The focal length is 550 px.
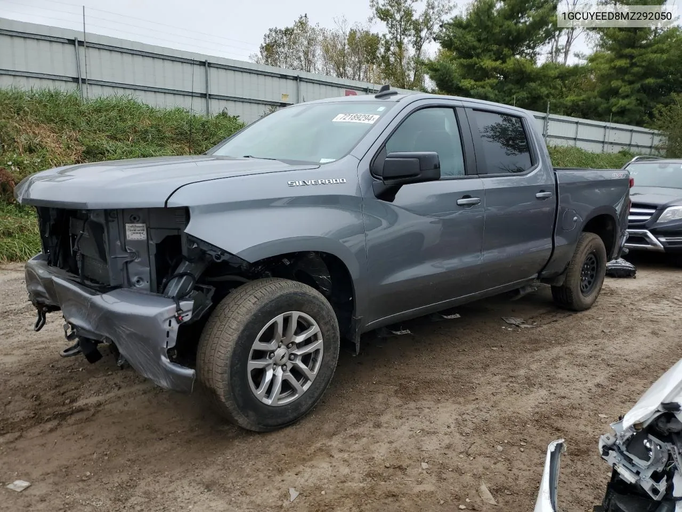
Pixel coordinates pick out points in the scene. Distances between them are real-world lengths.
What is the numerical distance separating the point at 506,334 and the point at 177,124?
30.5 ft

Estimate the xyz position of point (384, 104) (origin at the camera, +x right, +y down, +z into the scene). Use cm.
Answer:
(30, -104, 377)

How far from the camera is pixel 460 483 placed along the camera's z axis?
2.63m

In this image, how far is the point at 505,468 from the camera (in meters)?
2.75

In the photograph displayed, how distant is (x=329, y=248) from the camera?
3.08 metres

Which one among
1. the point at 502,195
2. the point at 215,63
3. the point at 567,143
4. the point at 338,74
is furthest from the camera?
the point at 338,74

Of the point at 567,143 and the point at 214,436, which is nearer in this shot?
the point at 214,436

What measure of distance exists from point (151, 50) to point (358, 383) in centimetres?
1157

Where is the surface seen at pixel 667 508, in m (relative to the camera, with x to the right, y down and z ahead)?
(0.88, 0.68, 1.47)

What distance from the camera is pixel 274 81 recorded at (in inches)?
588

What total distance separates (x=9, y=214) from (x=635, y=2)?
3337 centimetres

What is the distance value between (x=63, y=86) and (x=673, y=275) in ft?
38.7

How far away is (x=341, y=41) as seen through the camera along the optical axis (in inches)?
1308

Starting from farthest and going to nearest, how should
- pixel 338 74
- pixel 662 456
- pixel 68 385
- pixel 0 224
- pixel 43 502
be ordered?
pixel 338 74, pixel 0 224, pixel 68 385, pixel 43 502, pixel 662 456

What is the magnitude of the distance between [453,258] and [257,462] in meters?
1.92

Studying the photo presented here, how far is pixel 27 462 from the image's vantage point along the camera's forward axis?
2.73 metres

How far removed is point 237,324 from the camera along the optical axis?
2.72 m

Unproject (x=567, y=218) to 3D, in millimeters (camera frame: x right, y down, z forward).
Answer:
(2034, -338, 4938)

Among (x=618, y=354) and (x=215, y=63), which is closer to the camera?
(x=618, y=354)

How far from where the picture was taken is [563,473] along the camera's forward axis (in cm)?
272

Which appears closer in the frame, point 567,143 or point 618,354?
point 618,354

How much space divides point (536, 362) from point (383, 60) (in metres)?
32.0

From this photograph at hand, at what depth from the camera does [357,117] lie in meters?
3.71
